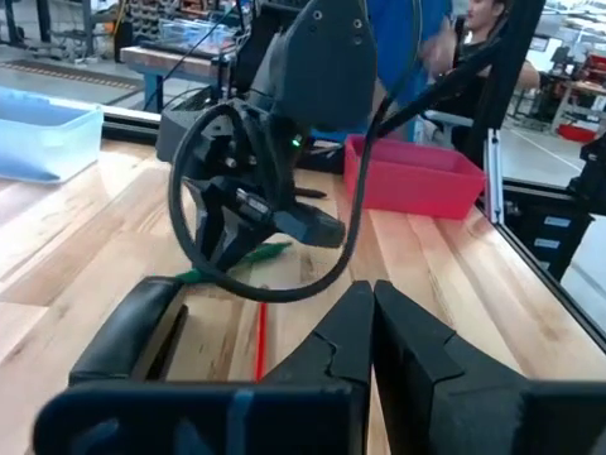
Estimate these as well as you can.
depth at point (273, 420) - 0.035 m
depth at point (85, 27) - 4.829 m
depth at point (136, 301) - 0.260 m
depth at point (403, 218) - 0.541 m
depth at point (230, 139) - 0.292 m
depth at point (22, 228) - 0.393 m
